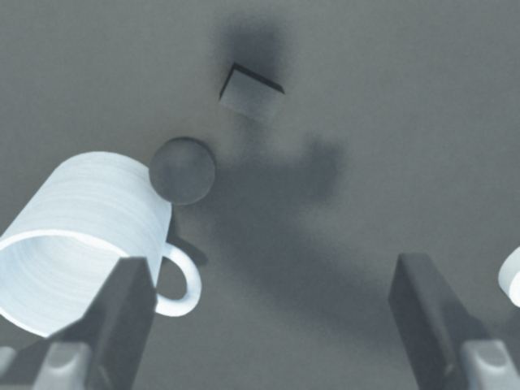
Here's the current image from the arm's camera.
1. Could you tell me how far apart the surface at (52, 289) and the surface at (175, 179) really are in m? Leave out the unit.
0.117
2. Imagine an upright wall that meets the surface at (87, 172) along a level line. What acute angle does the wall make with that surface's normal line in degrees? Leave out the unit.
90
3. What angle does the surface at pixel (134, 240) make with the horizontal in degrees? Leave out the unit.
90
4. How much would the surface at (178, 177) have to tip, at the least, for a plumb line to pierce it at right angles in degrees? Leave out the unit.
22
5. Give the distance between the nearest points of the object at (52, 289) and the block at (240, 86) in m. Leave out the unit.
0.076
